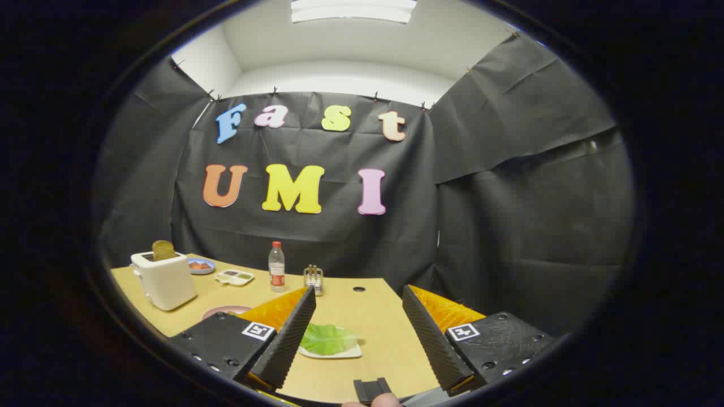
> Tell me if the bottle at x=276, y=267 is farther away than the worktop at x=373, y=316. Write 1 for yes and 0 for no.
1
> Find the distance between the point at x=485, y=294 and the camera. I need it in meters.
About 0.580 m.
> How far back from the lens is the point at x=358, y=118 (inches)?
I'd say 45.0 in.
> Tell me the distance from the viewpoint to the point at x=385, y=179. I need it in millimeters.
The camera is 1105 mm from the point at x=385, y=179.
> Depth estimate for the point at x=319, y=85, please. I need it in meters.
Depth: 1.134 m.
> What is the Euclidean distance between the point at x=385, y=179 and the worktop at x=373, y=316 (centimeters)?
Straight line: 87.3 cm.
